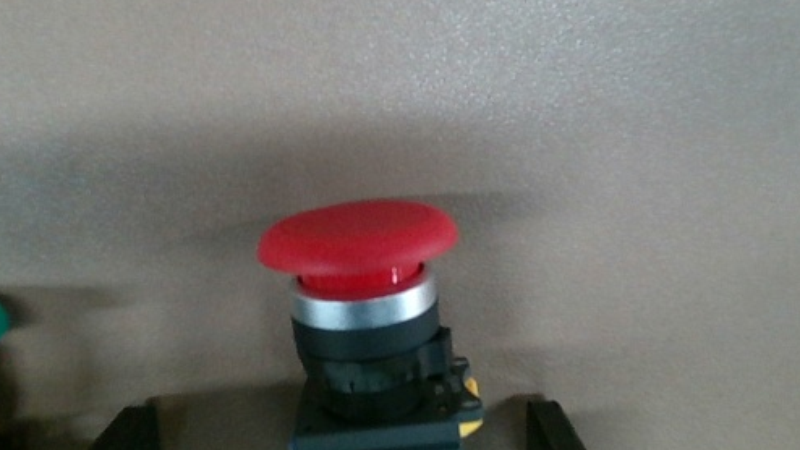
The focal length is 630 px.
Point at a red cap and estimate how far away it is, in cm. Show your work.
Location: (357, 250)
Endpoints: (264, 263), (456, 236)
Size in the image = sqrt((456 - 264)^2 + (263 - 236)^2) = 194 px
True size: about 3.8 cm
Distance from the camera = focal length * true size / size in the image = 630 * 3.8 / 194 = 12.3 cm
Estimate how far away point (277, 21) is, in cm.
13.8
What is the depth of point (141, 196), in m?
0.142
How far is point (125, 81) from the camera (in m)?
0.139
